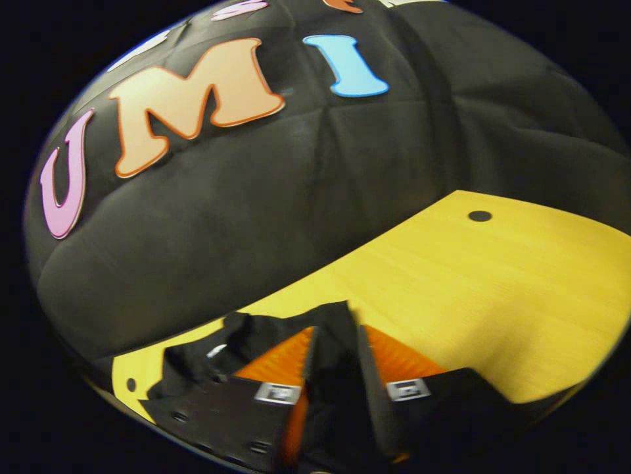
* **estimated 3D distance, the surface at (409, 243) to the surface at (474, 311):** 20.9 centimeters
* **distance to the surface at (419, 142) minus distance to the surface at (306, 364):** 34.6 centimeters
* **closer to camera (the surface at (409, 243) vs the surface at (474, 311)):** the surface at (474, 311)
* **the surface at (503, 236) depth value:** 25.7 centimeters
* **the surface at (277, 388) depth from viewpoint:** 6.6 centimeters
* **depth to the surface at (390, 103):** 38.3 centimeters
